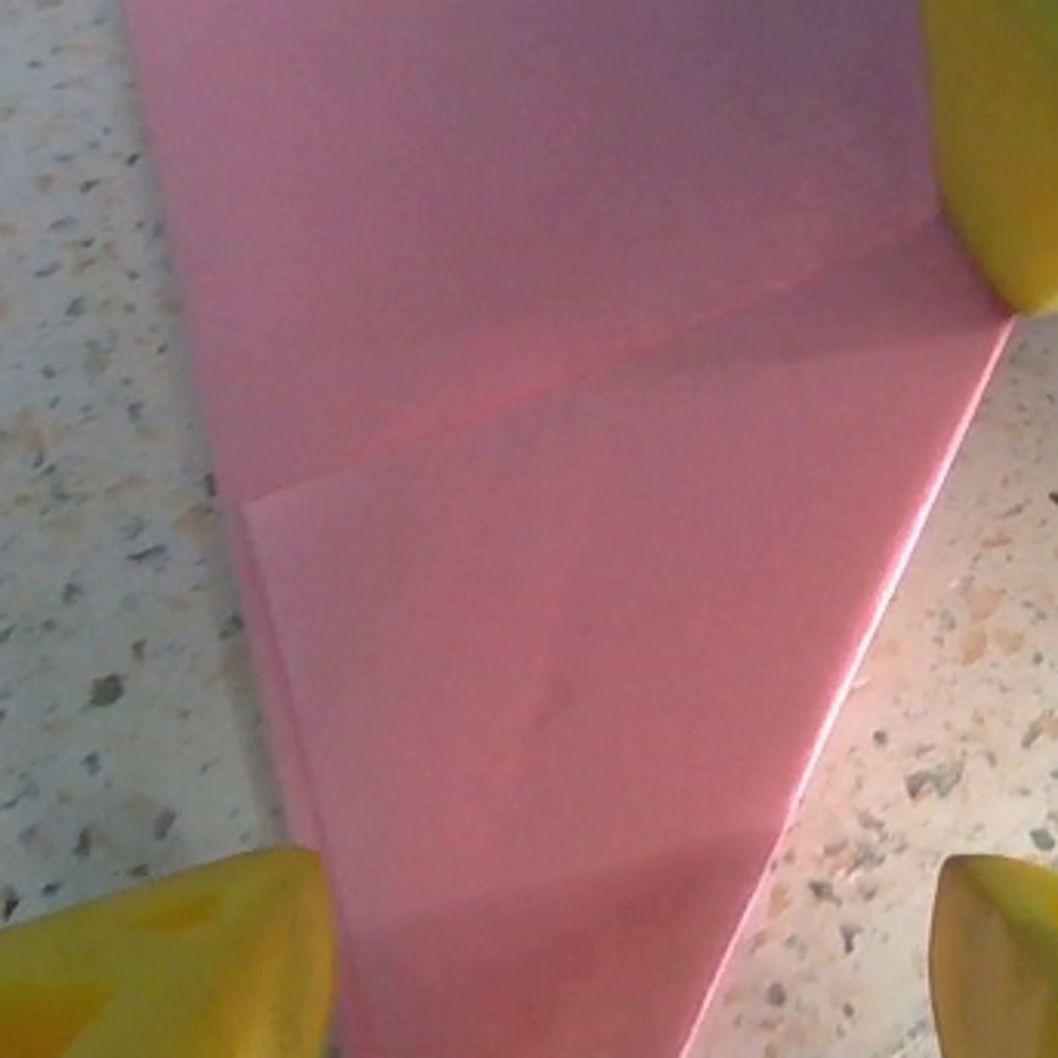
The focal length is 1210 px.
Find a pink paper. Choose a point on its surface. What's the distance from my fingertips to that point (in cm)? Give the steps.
Where the fingertips would meet: at (626, 920), depth ≈ 9.3 cm
Pink paper: at (593, 328), depth ≈ 14.3 cm
Forward = object depth - fingertip depth = 14.3 - 9.3 = 5.0 cm
Right of the fingertips ≈ -0.3 cm
Down from the fingertips ≈ -5.2 cm
Distance = √(forward² + right² + down²) = √(5.0² + (-0.3)² + (-5.2)²) = 7.2 cm
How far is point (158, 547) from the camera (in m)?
0.14
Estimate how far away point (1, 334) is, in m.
0.15
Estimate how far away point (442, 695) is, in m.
0.13
